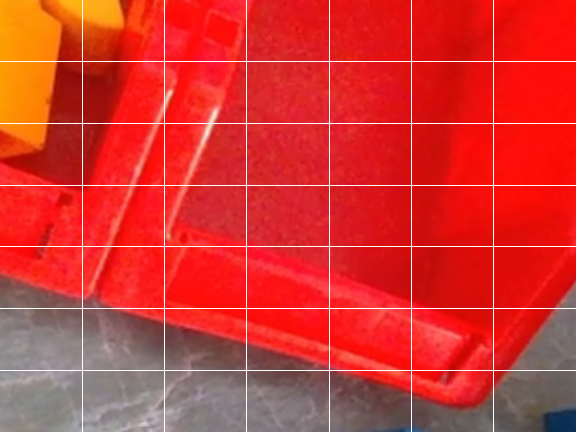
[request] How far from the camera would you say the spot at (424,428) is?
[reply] 26.8 centimetres
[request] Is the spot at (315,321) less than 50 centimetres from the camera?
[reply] Yes
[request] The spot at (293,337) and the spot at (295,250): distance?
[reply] 4.8 centimetres
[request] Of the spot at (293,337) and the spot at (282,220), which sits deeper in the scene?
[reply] The spot at (282,220)
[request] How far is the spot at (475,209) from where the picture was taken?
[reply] 26.7 centimetres
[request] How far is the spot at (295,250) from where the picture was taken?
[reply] 26.7 centimetres
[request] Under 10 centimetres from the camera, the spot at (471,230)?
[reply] No
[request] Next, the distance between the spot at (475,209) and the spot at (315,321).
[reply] 7.7 centimetres
